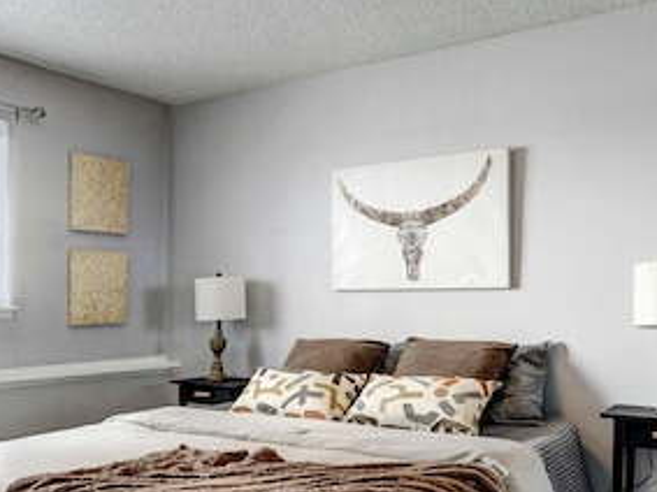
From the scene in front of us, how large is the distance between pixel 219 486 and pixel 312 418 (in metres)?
1.40

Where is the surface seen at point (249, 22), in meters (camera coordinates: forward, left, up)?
(3.67, 0.37, 0.98)

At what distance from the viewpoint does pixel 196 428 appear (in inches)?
117

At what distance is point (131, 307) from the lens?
4645 millimetres

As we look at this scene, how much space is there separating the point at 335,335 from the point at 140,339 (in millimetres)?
1255

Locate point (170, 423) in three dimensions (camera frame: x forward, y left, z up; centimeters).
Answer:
(302, 62, -70)

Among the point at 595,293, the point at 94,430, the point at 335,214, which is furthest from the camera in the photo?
the point at 335,214

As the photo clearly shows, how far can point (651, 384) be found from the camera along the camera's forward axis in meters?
3.41

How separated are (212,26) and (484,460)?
232cm

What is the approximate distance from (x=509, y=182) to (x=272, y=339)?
155 centimetres

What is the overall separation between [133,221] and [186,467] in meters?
2.67

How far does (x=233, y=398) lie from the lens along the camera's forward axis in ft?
13.8

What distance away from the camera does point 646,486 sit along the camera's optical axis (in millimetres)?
3364

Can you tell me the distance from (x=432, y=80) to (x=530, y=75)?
0.48 meters

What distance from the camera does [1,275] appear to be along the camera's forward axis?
12.9ft

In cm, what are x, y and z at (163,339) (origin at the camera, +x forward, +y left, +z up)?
(487, 104, -59)

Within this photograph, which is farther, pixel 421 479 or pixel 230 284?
pixel 230 284

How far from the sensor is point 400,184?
4104mm

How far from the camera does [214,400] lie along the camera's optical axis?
13.9 feet

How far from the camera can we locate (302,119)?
4.51 metres

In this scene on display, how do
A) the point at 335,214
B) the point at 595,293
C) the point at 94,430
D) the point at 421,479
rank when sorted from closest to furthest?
the point at 421,479, the point at 94,430, the point at 595,293, the point at 335,214

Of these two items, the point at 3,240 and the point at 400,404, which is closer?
the point at 400,404

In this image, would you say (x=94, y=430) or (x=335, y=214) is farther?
(x=335, y=214)
